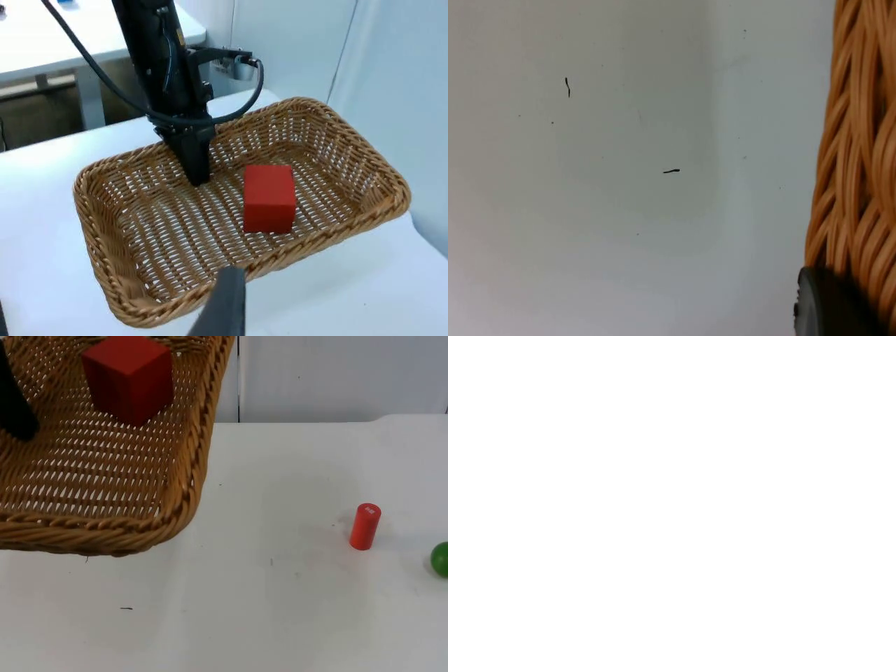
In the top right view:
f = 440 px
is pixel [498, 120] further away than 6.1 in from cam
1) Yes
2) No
1) Yes
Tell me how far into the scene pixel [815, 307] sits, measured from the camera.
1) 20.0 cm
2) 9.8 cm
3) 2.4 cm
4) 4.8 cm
2) 9.8 cm
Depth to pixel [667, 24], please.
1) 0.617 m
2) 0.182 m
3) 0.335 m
3) 0.335 m
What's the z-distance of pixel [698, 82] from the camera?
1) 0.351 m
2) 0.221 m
1) 0.351 m
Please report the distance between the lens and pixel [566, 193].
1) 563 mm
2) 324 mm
2) 324 mm
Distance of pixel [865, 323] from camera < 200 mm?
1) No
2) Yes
2) Yes
